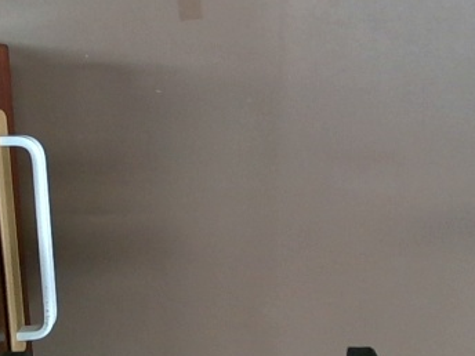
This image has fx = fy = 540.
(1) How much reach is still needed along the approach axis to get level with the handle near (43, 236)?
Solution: roughly 258 millimetres
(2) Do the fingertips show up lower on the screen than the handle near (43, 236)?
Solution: yes
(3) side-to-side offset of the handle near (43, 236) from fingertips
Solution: 131 millimetres to the left
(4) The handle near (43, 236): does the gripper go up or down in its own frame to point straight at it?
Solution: down
